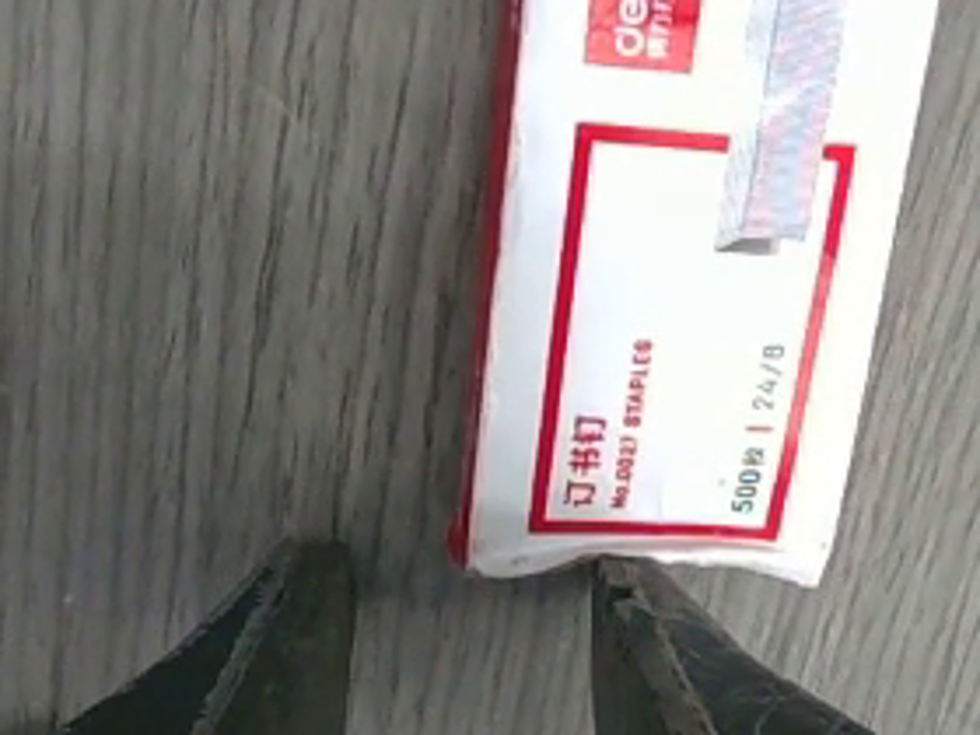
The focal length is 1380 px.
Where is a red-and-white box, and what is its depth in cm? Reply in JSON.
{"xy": [673, 372], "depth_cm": 13.4}
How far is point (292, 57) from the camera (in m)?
0.132
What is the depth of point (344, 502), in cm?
14.9
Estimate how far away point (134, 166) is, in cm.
13.4
